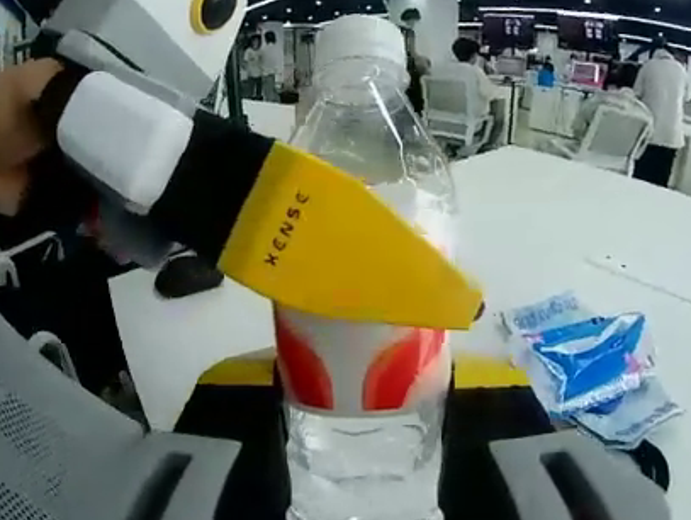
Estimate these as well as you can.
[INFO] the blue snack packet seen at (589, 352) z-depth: 9.7 inches
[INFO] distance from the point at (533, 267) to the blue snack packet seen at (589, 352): 9.3 inches
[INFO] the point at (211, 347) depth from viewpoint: 14.2 inches
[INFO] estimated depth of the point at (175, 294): 16.9 inches
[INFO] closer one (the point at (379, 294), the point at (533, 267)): The point at (379, 294)
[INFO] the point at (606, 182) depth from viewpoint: 29.8 inches
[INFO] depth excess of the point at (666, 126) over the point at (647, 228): 42.8 inches
